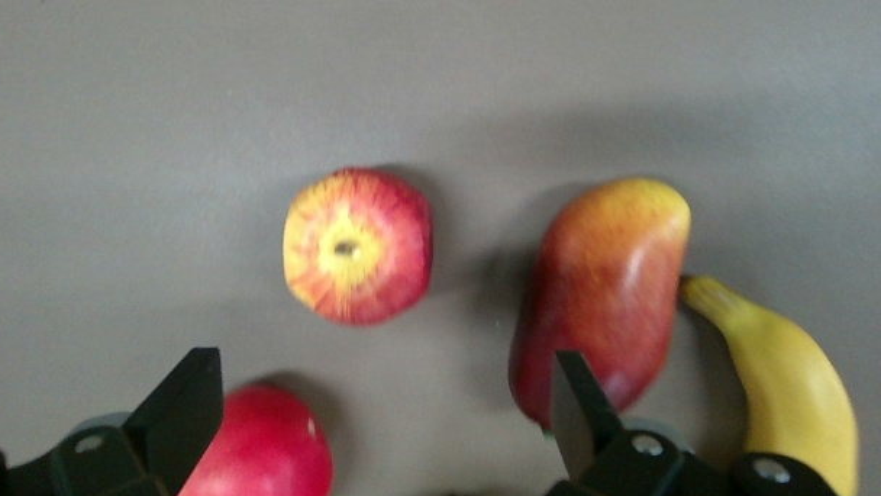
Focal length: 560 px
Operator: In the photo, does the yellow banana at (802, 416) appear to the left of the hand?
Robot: No
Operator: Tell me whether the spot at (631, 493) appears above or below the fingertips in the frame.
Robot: Below
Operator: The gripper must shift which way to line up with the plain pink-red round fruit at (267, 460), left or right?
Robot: left
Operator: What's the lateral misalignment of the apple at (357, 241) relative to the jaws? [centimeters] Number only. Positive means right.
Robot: -1.7
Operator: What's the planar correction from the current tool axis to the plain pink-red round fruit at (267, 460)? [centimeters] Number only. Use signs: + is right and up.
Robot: [-5.8, -7.3]
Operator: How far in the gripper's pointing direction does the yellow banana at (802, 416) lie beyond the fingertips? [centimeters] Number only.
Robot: 7.7
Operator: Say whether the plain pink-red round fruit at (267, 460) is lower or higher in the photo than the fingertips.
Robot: Lower
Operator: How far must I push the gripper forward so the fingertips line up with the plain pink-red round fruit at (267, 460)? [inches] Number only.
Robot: 2.9
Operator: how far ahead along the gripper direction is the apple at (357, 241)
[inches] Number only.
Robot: 2.9
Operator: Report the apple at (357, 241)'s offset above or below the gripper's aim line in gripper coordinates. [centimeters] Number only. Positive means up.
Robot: 2.6
